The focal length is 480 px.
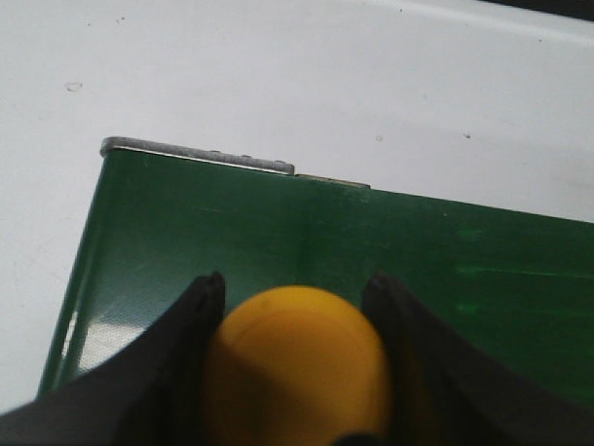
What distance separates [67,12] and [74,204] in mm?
125

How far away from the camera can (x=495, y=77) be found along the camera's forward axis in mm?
308

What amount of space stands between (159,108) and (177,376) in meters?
0.221

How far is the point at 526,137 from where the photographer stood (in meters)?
0.297

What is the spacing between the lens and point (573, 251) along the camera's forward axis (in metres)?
0.201

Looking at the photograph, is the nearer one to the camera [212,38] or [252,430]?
[252,430]

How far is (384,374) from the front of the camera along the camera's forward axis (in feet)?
0.338

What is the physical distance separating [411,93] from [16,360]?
0.856 ft

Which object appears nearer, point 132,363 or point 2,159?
point 132,363

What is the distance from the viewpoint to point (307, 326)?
104mm

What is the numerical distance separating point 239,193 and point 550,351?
0.447ft

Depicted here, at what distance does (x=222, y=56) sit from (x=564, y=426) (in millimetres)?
272

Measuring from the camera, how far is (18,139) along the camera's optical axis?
0.860ft

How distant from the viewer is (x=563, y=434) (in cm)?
6.3

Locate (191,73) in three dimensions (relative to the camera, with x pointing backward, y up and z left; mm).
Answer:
(-285, 90, 64)

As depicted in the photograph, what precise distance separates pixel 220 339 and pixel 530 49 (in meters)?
0.308

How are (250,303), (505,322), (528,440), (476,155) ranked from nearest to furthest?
(528,440) → (250,303) → (505,322) → (476,155)

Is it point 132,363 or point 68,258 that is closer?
point 132,363

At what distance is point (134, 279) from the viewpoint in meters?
0.180

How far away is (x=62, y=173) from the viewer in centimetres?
26.0

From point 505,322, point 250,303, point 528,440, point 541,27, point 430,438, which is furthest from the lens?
point 541,27

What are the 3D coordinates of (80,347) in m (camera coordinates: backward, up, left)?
(-0.172, -0.044, 0.077)

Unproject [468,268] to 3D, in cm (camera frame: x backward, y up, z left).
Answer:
(-19.5, -1.8, -6.9)
